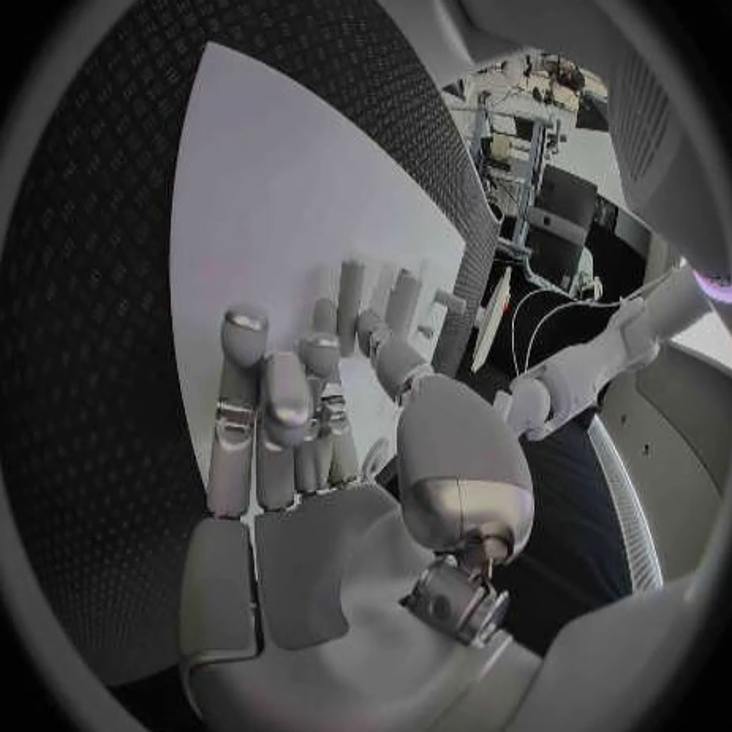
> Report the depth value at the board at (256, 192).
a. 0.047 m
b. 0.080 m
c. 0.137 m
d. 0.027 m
b. 0.080 m
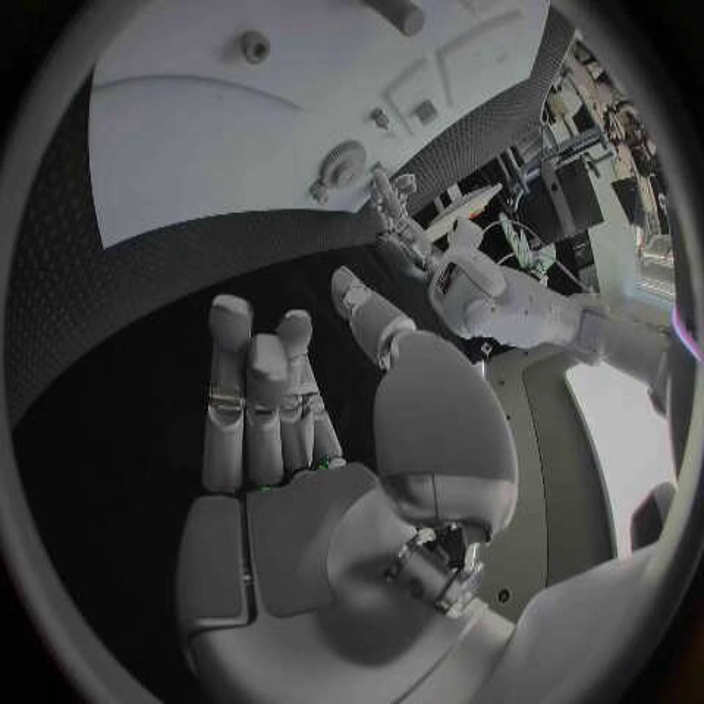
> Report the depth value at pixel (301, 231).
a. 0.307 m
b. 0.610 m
a. 0.307 m
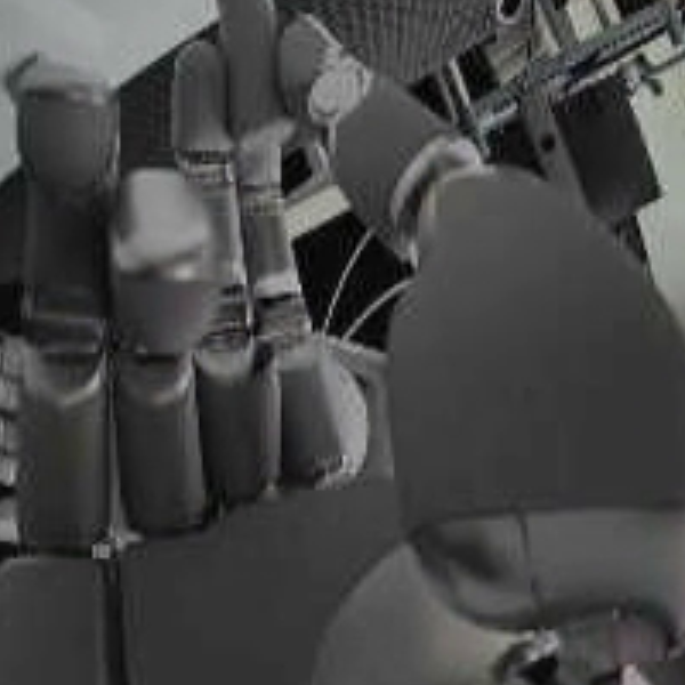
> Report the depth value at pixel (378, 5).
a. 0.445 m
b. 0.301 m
b. 0.301 m
